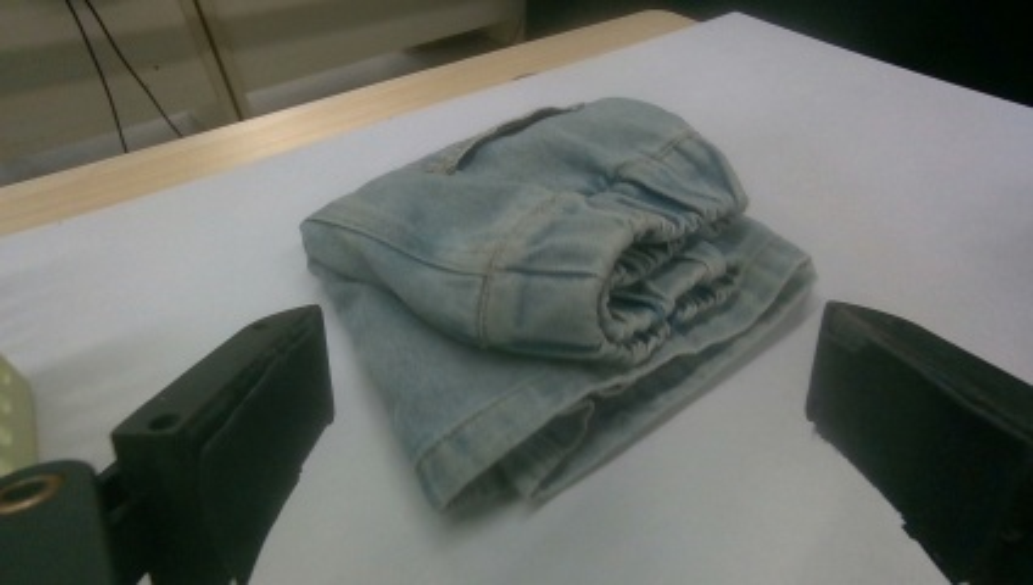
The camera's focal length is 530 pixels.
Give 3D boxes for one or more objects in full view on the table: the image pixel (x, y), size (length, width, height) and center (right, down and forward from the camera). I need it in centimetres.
1. folded blue denim shorts: [525, 298], [17.9, 14.7, 6.6], [1.7, -1.7, 22.3] cm

